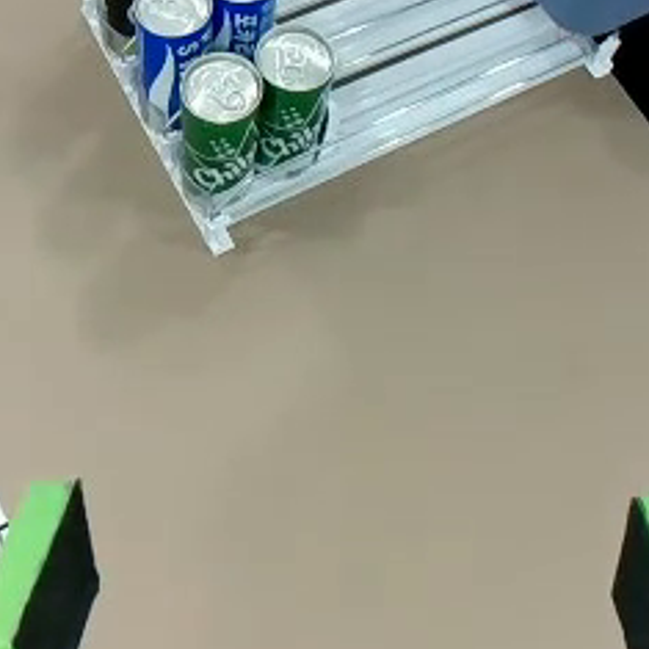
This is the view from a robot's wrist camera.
To grasp the green can at (219, 86), what opening width is needed (mm)? A rough figure will do. Leave out the unit.
48
